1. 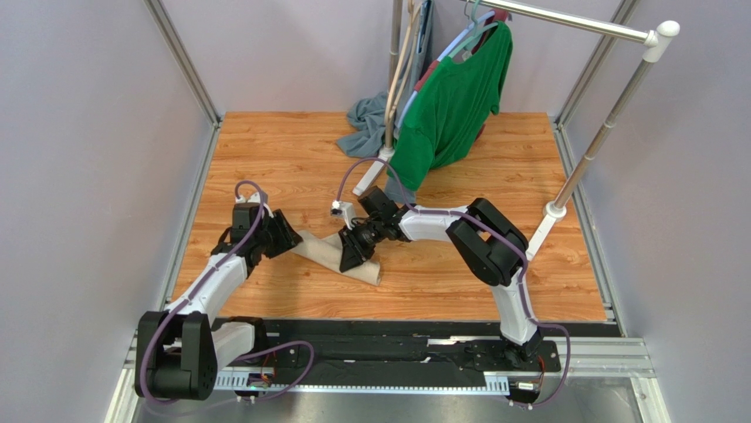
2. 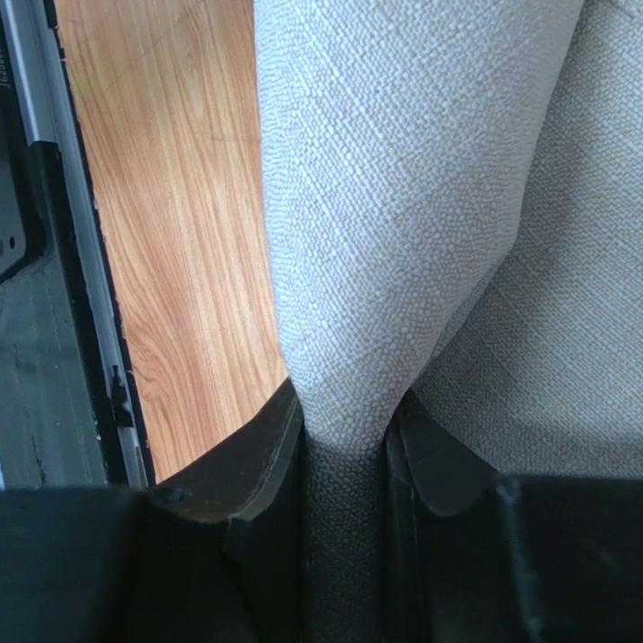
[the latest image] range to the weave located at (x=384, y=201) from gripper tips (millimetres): 63
